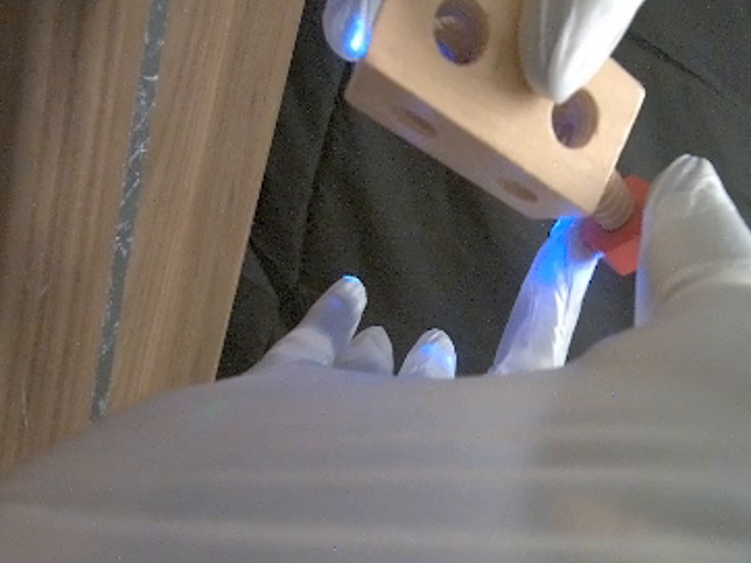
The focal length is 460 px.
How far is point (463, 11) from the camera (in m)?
0.098
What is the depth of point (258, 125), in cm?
43.3
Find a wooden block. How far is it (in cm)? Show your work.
Location: (440, 86)
Opposite edges: (382, 6), (620, 155)
Apparent span = sqrt((620 - 382)^2 + (155 - 6)^2) = 281 px
Physical span: about 5.8 cm
Distance from the camera = focal length * physical span / apparent span = 460 * 5.8 / 281 = 9.5 cm
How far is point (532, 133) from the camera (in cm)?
10.1
